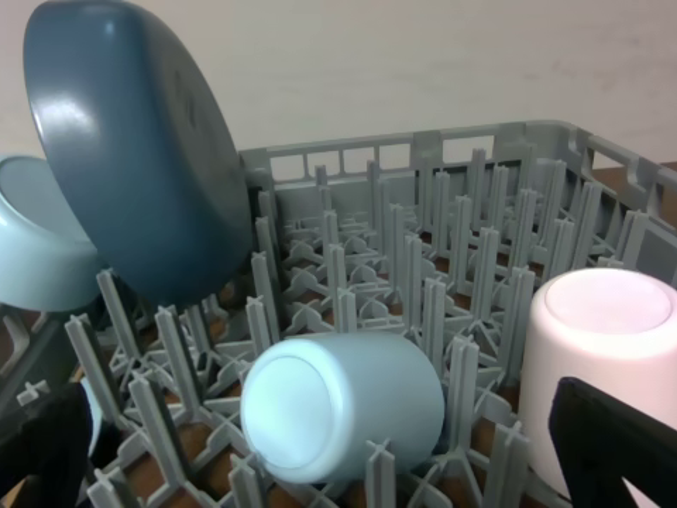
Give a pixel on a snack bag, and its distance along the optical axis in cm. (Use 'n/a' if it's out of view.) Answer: n/a
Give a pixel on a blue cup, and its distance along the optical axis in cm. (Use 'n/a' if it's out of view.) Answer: 344,402, 18.1 centimetres
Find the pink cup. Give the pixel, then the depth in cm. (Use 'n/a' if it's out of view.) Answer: 605,360, 16.8 centimetres
